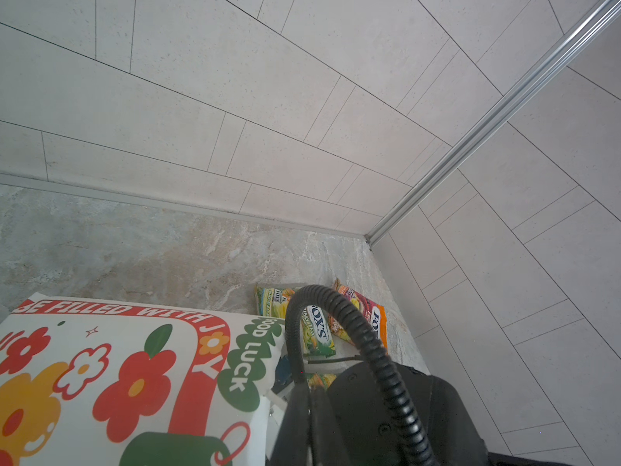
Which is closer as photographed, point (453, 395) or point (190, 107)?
point (453, 395)

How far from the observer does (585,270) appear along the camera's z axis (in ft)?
1.653

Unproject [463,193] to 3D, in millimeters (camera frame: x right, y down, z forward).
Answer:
(394, -91, 688)

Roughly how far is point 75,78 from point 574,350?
0.922 m

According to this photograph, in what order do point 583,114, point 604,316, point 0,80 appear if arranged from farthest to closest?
point 583,114
point 604,316
point 0,80

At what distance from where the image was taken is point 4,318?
28.6cm

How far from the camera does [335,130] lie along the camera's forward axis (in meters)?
0.547

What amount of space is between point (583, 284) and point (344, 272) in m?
0.466

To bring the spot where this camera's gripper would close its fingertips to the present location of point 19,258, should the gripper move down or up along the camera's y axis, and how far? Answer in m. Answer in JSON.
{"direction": "up", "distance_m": 0.026}

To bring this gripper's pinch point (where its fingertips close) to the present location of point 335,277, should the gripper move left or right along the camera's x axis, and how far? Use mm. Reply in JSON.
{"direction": "right", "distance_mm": 62}

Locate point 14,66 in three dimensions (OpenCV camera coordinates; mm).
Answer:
(-363, -191, 322)

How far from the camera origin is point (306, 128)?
0.521 metres

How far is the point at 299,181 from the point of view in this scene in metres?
0.618

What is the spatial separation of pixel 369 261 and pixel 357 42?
504mm

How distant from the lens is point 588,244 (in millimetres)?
506

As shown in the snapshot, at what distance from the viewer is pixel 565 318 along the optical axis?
20.25 inches

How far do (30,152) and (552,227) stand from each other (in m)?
0.940

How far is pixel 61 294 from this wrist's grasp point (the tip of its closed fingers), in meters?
0.402

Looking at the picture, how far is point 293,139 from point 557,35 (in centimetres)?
55.2

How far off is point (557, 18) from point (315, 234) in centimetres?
61.2

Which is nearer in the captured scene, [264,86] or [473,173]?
[264,86]

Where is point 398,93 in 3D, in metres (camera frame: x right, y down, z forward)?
(0.170, -0.253, 0.527)

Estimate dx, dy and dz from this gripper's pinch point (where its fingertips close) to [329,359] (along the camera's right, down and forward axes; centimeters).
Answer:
(3.8, 17.1, 39.6)

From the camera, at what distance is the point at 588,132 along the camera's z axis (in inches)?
20.74

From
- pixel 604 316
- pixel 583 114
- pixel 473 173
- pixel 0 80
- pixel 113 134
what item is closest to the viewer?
pixel 0 80

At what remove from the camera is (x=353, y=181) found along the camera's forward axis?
0.681 m
